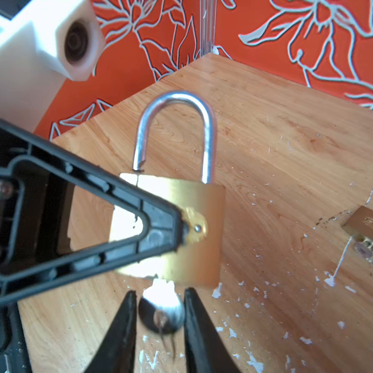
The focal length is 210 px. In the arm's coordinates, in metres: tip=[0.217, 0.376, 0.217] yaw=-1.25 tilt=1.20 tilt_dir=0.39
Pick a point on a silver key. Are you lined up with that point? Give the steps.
Silver key: at (162, 315)
Going straight down, the gripper lands at: (158, 299)
Error right in the picture ≈ 0.002 m
Error up in the picture ≈ -0.007 m
Picture right, in the arm's axes = (cos(yaw), sin(yaw)) = (cos(-1.25), sin(-1.25)) = (0.315, -0.949)
Picture up, in the arm's axes = (-sin(yaw), cos(yaw)) = (0.949, 0.315)
Move = error right × picture right + error up × picture up = 0.002 × (0.315, -0.949) + (-0.007) × (0.949, 0.315) = (-0.006, -0.004) m
New position = tip + move = (0.217, 0.376) + (-0.006, -0.004) = (0.211, 0.372) m
Length of the move = √((-0.006)² + (-0.004)²) = 0.007 m
Lined up (within 0.02 m)? 0.007 < 0.02, so yes
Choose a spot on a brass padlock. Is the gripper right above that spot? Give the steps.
Brass padlock: at (195, 232)
Going straight down, the gripper lands at: (158, 299)
Error right in the picture ≈ 0.019 m
Error up in the picture ≈ 0.017 m
Picture right, in the arm's axes = (cos(yaw), sin(yaw)) = (cos(-1.25), sin(-1.25)) = (0.315, -0.949)
Picture up, in the arm's axes = (-sin(yaw), cos(yaw)) = (0.949, 0.315)
Move = error right × picture right + error up × picture up = 0.019 × (0.315, -0.949) + 0.017 × (0.949, 0.315) = (0.022, -0.013) m
New position = tip + move = (0.217, 0.376) + (0.022, -0.013) = (0.239, 0.363) m
Length of the move = √(0.022² + (-0.013)²) = 0.026 m
Lined up (within 0.02 m)? 0.026 ≥ 0.02, so no
